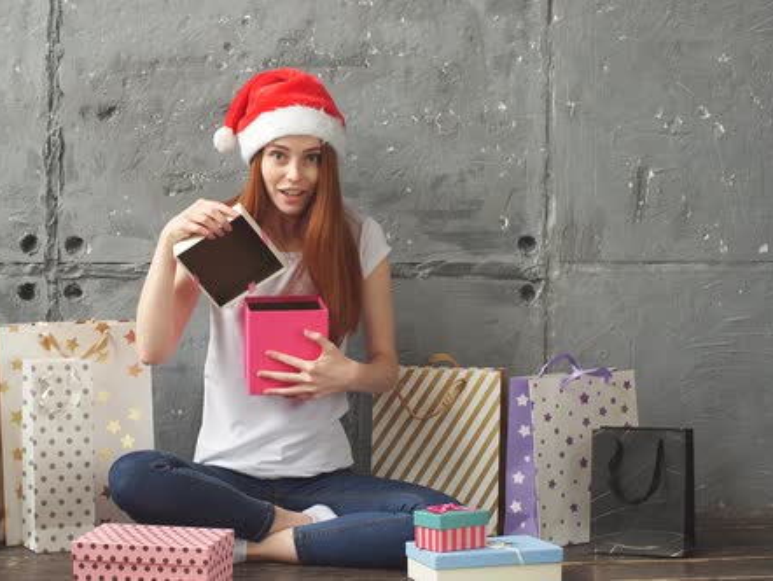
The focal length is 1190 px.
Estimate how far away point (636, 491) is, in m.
2.72
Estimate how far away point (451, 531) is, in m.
2.38
